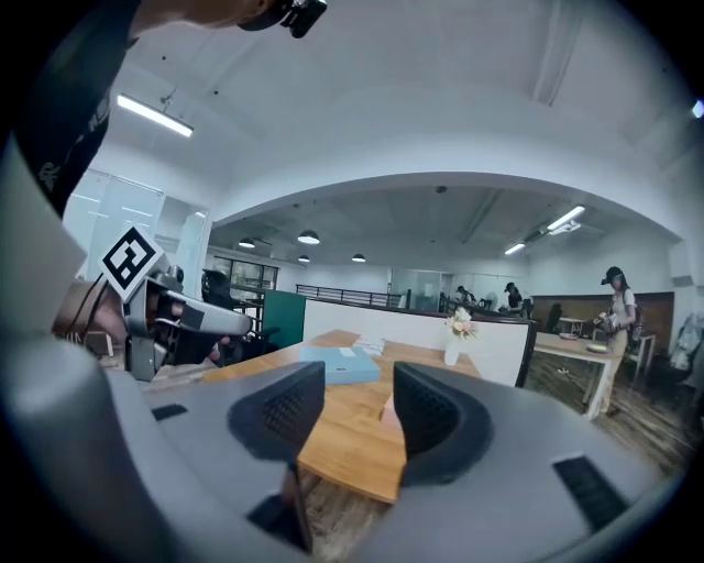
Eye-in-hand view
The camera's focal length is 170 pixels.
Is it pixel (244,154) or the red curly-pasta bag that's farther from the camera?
I can't see the red curly-pasta bag here.

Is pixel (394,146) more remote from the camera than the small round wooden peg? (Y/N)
This photo doesn't show any small round wooden peg.

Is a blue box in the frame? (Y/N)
Y

